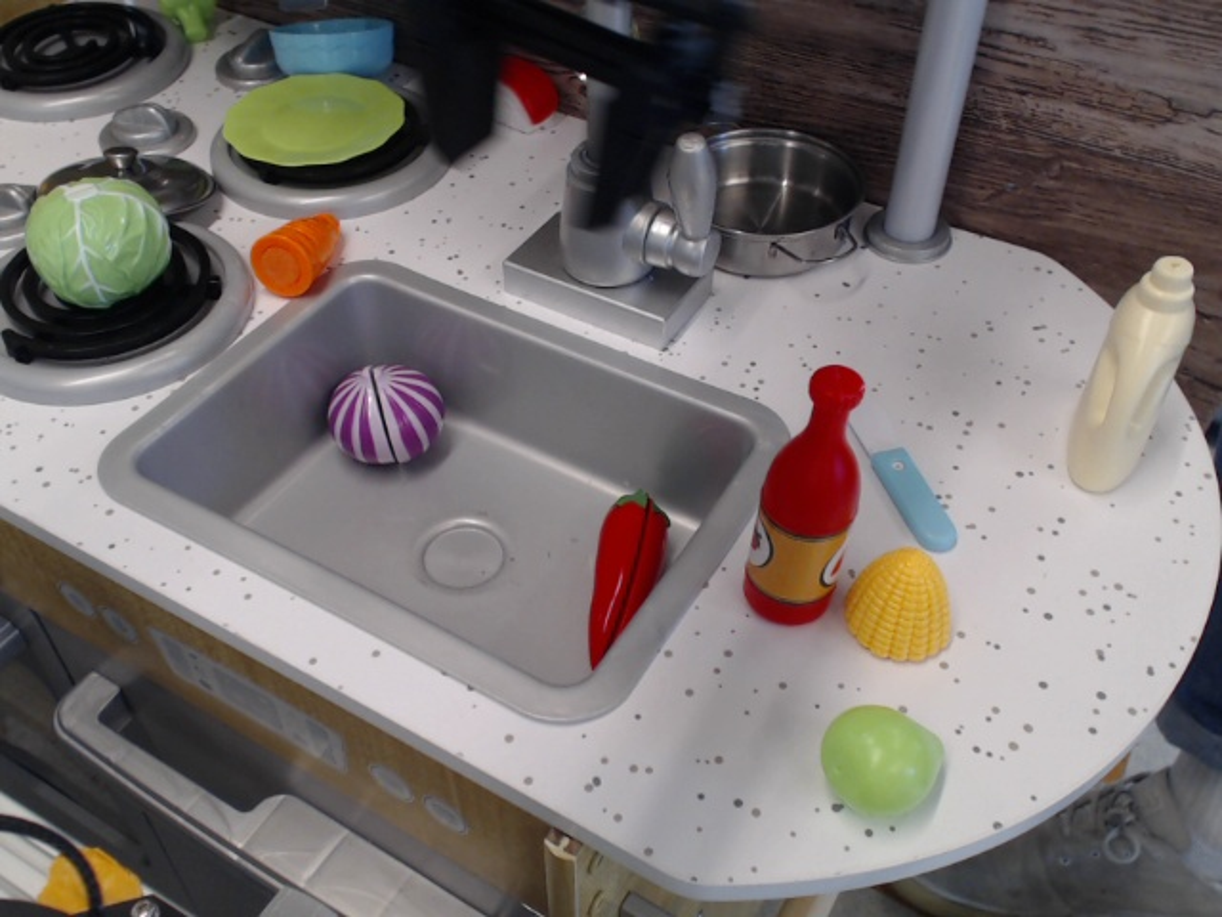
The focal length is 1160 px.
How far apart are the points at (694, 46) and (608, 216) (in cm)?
5.0
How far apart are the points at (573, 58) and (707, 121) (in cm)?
4.0
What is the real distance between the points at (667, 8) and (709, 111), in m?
0.027
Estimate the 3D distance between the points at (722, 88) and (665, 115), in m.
0.016
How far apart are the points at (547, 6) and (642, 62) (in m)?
0.039
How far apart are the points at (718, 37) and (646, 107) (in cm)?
2.4
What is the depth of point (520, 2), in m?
0.305
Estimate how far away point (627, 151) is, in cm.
29.9
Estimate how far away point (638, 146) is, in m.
0.296
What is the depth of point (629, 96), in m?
0.289
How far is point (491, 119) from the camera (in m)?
0.345
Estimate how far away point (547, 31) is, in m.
0.301
